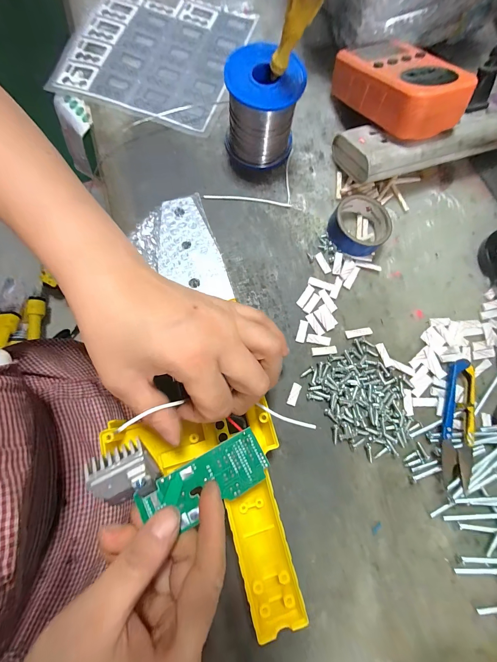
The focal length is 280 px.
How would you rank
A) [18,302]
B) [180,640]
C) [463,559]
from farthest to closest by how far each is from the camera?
1. [18,302]
2. [463,559]
3. [180,640]

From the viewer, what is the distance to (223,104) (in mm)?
284

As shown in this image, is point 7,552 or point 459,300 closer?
point 7,552

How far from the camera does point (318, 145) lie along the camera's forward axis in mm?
285

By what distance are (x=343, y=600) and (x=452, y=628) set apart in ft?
0.259

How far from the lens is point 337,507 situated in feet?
0.696

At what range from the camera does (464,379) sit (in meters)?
0.235

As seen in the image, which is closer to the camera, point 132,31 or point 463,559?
point 463,559

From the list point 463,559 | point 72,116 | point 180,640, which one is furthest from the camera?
point 72,116

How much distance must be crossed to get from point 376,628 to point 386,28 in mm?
525

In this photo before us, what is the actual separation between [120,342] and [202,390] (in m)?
0.050

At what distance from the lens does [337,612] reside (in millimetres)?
198

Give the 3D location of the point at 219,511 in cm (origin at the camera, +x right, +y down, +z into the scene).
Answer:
(-1.7, 10.3, 15.9)

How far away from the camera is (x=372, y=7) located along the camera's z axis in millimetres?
261

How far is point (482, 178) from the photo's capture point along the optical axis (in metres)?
0.281

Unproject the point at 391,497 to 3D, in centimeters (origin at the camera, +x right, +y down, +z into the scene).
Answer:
(11.1, 13.0, 21.6)

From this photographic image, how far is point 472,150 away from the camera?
0.256 metres

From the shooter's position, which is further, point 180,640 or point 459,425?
point 459,425

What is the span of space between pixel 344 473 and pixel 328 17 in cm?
48.1

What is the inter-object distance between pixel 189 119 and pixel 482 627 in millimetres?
490

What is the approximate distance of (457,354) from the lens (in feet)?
0.786

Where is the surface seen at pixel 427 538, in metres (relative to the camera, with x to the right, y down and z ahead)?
(0.136, 0.157, 0.210)

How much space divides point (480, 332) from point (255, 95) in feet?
0.899
